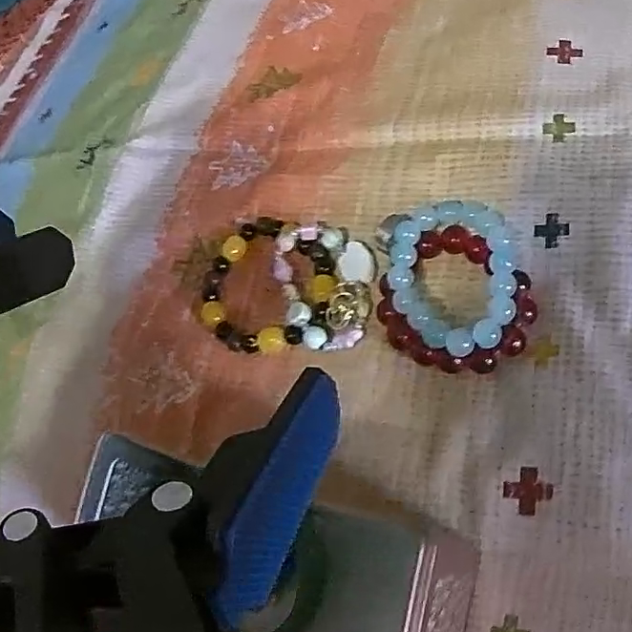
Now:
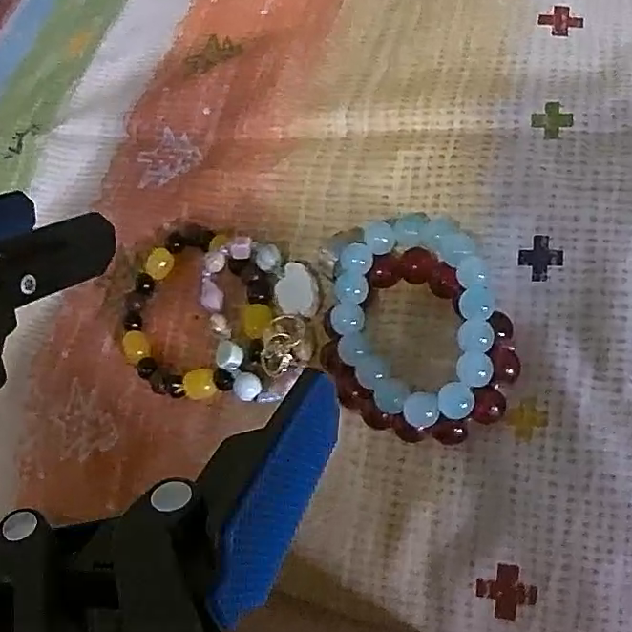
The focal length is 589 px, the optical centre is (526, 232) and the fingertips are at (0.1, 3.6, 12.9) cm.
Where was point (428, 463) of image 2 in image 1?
[464, 390]
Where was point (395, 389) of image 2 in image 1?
[439, 326]
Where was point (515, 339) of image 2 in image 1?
[533, 291]
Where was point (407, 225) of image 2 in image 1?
[446, 208]
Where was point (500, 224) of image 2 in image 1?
[520, 206]
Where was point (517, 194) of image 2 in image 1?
[532, 183]
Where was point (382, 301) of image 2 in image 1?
[426, 268]
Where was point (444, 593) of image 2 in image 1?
[476, 497]
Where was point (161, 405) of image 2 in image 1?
[235, 360]
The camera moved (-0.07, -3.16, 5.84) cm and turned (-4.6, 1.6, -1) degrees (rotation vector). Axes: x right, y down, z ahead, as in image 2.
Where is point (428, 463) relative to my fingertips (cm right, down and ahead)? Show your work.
Same point in image 1: (464, 390)
Lens distortion: too large to triangulate
Depth by eye ≈ 18.5 cm
Right of the camera ≈ -3.3 cm
Down from the camera ≈ 7.7 cm
Offset = (right, down, depth) - fingertips = (-3.3, 7.7, 18.5) - (0.1, 3.6, 12.9) = (-3.4, 4.1, 5.6) cm
Between the fingers? no
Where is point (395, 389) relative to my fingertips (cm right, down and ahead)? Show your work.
Same point in image 1: (439, 326)
Lens distortion: small
Corrected for the turn = (439, 326) rotated by (4.6, -1.6, 1) degrees = (422, 277)
Disparity in y = 277 - 389 = -112 px
Pixels from centre = 277 - 232 = 45 px
Depth = (focal length * move down - pixels from centre * move ahead) / disparity = (589 * (-3.16) - 45 * 5.84) / (-112) = (-1861.24 - 262.8) / (-112) = -2124.04 / (-112) = 19.0 cm
Right of the camera ≈ -4.4 cm
Down from the camera ≈ 5.2 cm
Offset = (right, down, depth) - fingertips = (-4.4, 5.2, 19.0) - (0.1, 3.6, 12.9) = (-4.5, 1.6, 6.1) cm
Between the fingers? no
